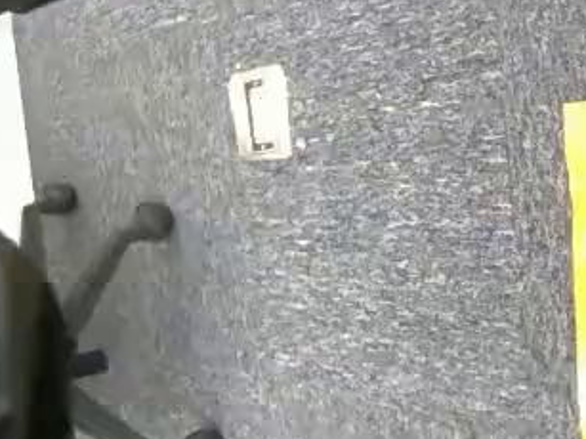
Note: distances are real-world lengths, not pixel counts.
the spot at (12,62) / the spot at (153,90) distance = 0.52 m
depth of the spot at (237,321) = 1.20 m
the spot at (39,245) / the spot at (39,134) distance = 0.21 m
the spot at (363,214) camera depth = 0.96 m
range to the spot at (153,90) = 1.31 m
